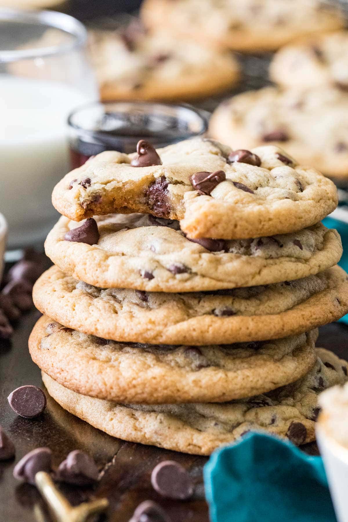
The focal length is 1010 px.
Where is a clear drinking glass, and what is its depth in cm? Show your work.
Location: (130, 127)
Endpoints: (69, 134), (207, 116)
Apparent size = √((207 - 69)² + (134 - 116)²) = 139 px
Actual size ≈ 5.5 cm
Distance = focal length · actual size / apparent size = 1010 · 5.5 / 139 = 40.0 cm
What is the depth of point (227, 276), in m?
0.260
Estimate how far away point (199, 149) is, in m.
0.299
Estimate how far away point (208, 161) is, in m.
0.288
